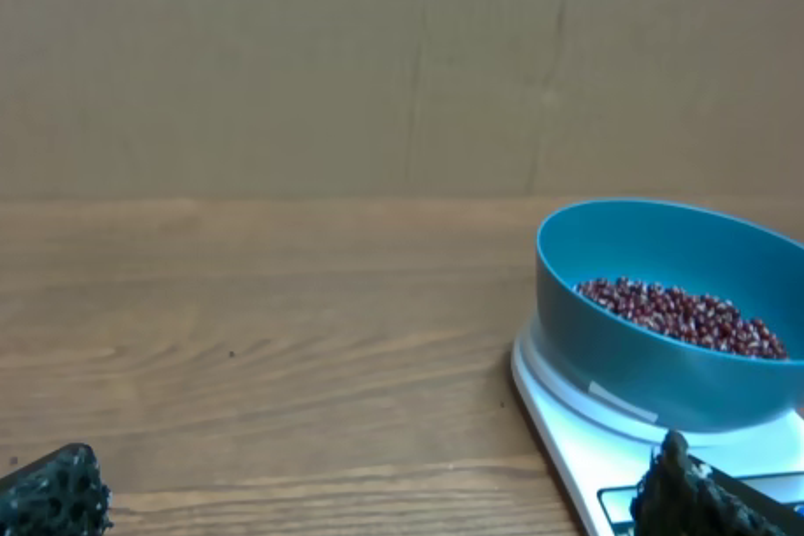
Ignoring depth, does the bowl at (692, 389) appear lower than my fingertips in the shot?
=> no
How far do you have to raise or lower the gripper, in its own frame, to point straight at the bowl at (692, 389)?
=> down: 0.088 meters
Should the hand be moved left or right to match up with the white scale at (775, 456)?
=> right
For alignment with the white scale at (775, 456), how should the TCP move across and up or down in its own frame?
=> right: 0.208 meters, then down: 0.147 meters
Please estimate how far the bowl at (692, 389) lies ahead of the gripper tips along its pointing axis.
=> 0.139 meters
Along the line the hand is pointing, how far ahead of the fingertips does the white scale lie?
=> 0.159 meters
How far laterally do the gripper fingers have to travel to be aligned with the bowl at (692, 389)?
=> right: 0.140 meters
